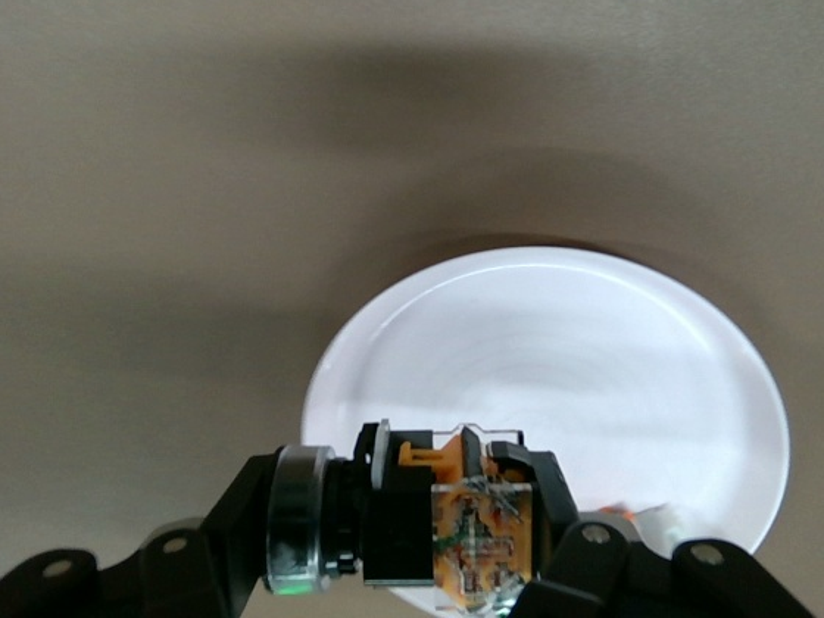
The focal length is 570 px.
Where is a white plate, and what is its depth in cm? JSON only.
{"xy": [580, 349], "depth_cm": 21.5}
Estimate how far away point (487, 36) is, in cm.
18.7
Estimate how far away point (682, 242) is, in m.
0.203
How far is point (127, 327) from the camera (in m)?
0.244
